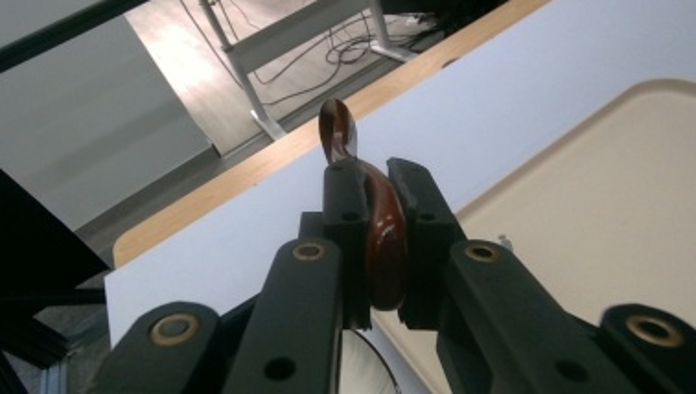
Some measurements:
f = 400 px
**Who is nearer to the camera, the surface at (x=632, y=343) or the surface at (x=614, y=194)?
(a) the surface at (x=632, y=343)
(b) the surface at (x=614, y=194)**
a

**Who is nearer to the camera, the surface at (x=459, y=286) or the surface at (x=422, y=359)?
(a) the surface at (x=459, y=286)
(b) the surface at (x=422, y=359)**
a

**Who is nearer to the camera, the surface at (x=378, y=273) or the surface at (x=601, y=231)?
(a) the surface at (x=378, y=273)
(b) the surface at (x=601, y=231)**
a

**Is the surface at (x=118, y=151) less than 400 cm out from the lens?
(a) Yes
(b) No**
a

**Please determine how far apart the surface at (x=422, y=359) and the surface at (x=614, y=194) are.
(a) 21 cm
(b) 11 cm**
a

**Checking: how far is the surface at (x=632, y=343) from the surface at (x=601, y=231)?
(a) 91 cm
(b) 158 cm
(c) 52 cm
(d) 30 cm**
d

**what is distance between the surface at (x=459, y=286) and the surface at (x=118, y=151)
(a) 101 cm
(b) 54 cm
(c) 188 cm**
c

